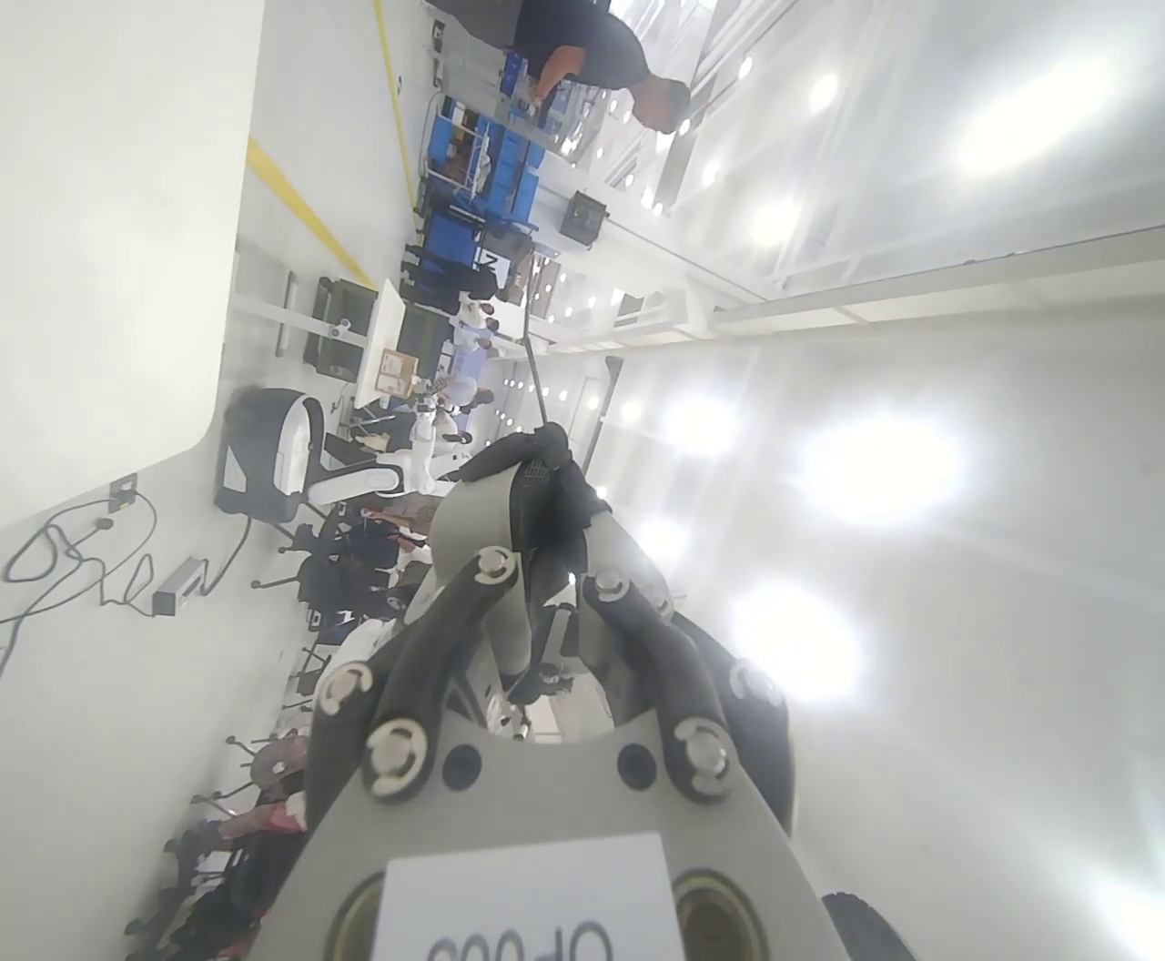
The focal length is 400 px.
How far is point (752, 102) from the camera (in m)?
5.095
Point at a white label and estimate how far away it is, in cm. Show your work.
Location: (596, 899)
Endpoints: (382, 897), (672, 897)
Size in the image = 672 - 382 = 290 px
Physical size ≈ 3.2 cm
Depth = focal length * physical size / size in the image = 400 * 3.2 / 290 = 4.4 cm
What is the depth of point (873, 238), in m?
3.953
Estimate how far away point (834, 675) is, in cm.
381.0
